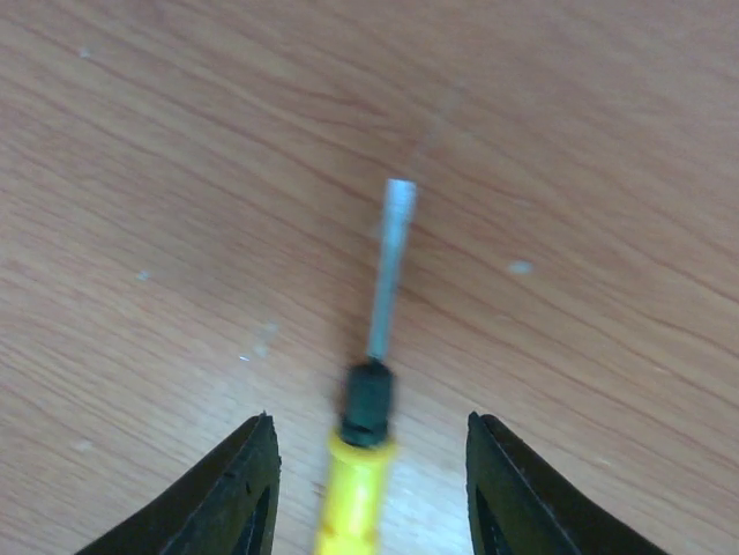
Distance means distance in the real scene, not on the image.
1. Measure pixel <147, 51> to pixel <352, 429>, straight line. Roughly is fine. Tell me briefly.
About 11 cm, straight-line.
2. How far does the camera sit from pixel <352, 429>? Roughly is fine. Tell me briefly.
Roughly 12 cm.
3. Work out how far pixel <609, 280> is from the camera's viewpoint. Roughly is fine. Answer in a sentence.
I'd estimate 12 cm.
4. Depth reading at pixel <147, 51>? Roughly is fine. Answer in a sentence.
I'd say 12 cm.
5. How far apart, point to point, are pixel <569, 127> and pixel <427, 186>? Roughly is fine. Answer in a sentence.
They're about 4 cm apart.
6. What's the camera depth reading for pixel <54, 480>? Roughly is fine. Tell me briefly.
14 cm or so.
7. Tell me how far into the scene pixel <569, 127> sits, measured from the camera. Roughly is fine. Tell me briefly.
12 cm or so.
